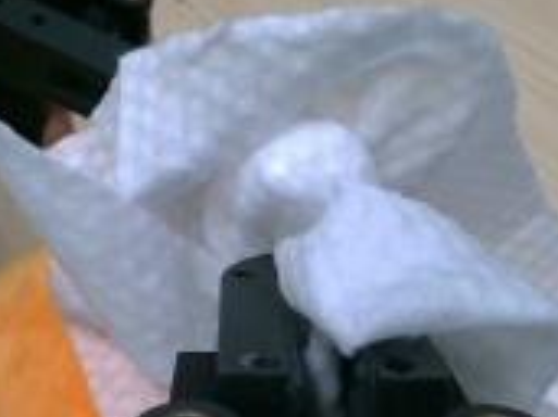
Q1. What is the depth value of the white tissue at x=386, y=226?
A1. Around 8.9 cm

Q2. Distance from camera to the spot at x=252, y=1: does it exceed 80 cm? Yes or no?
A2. No

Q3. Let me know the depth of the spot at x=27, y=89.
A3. Around 16.0 cm

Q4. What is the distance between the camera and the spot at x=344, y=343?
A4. Around 8.1 cm

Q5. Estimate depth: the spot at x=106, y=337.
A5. Around 10.9 cm

